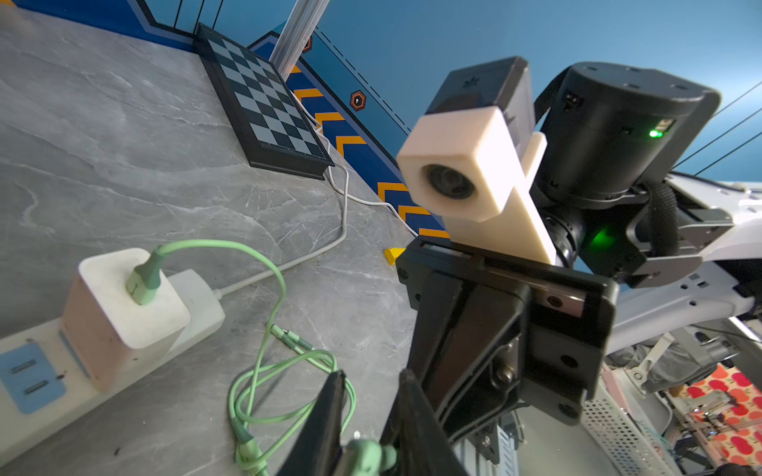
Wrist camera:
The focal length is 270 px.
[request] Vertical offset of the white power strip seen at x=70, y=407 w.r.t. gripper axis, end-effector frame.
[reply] down: 55 millimetres
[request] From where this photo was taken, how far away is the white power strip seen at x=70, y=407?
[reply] 144 millimetres
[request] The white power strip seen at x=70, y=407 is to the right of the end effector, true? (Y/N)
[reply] N
